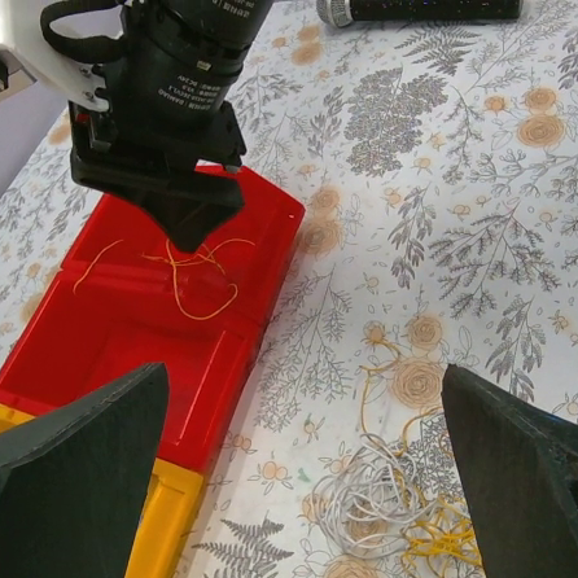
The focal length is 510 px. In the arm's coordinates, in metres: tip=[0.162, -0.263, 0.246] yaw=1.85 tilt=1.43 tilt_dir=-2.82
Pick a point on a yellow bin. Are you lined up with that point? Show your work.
Yellow bin: pixel (174, 493)
Spot straight below the gripper: (406, 514)
Gap right in the picture ≈ -0.153 m
Gap up in the picture ≈ 0.015 m
Picture right, in the arm's axes = (cos(yaw), sin(yaw)) = (cos(1.85), sin(1.85)) = (-0.276, 0.961)
Picture up, in the arm's axes = (-sin(yaw), cos(yaw)) = (-0.961, -0.276)
Move = gap right × picture right + gap up × picture up = -0.153 × (-0.276, 0.961) + 0.015 × (-0.961, -0.276) = (0.028, -0.151) m
Target = tip + move = (0.162, -0.263) + (0.028, -0.151) = (0.190, -0.414) m
Distance to move = √(0.028² + (-0.151)²) = 0.154 m
Lined up (within 0.02 m)? 0.154 ≥ 0.02, so no
